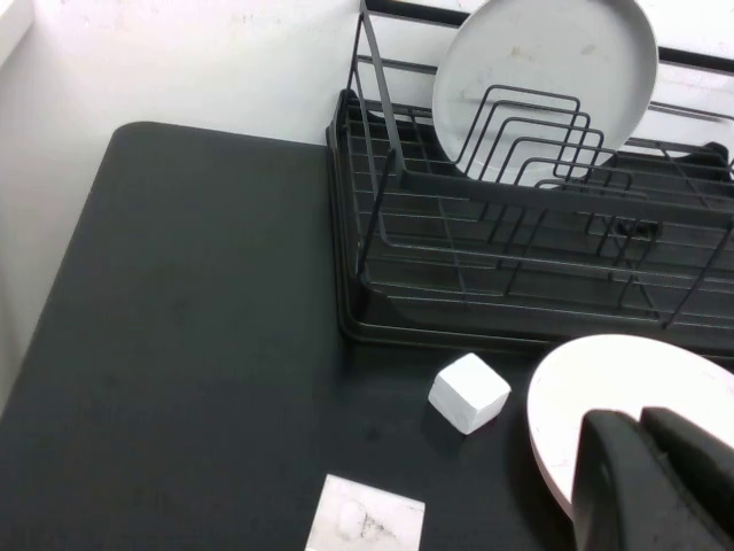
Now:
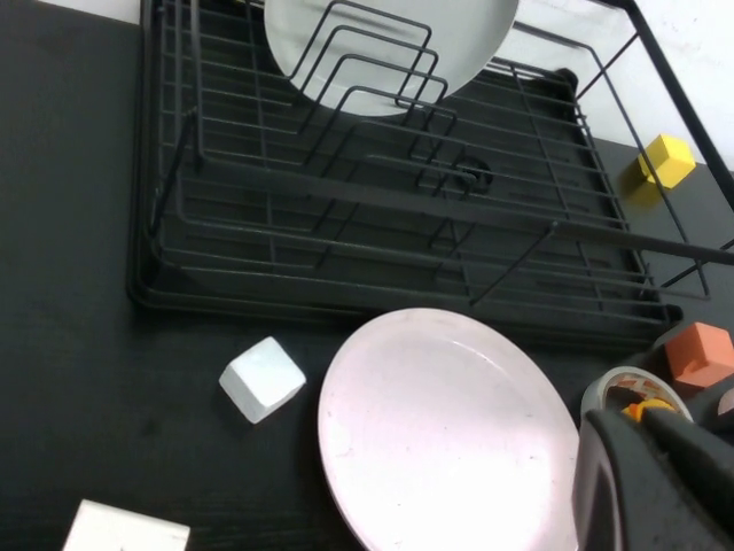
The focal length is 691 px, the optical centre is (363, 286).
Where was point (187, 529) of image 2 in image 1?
[422, 504]
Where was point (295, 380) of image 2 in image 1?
[501, 388]
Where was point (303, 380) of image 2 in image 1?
[508, 389]
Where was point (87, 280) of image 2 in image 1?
[307, 322]
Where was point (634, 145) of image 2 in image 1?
out of view
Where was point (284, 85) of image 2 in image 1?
[451, 169]
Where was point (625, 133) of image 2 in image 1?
out of view
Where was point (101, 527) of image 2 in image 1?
[346, 495]
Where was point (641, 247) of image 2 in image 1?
out of view
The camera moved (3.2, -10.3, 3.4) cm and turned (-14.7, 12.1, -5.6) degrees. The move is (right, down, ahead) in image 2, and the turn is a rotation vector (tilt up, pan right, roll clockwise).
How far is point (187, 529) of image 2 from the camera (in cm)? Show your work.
Match in image 1: (422, 504)
Lens distortion: small
With the camera's turn undone = (422, 504) rotated by (14.7, -12.1, 5.6) degrees = (263, 318)
Disparity in y = 318 - 529 = -211 px
Pixels from centre = 318 - 286 = 32 px
Depth = (focal length · move down - pixels from centre · move ahead) / disparity = (691 · (-10.3) - 32 · 3.4) / (-211) = (-7117.3 - 108.8) / (-211) = -7226.1 / (-211) = 34.2 cm
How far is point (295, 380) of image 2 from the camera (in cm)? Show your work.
Match in image 1: (501, 388)
Lens distortion: small
With the camera's turn undone = (501, 388) rotated by (14.7, -12.1, 5.6) degrees = (351, 215)
Disparity in y = 215 - 380 = -165 px
Pixels from centre = 215 - 286 = -71 px
Depth = (focal length · move down - pixels from centre · move ahead) / disparity = (691 · (-10.3) - (-71) · 3.4) / (-165) = (-7117.3 - (-241.4)) / (-165) = -6875.9 / (-165) = 41.7 cm
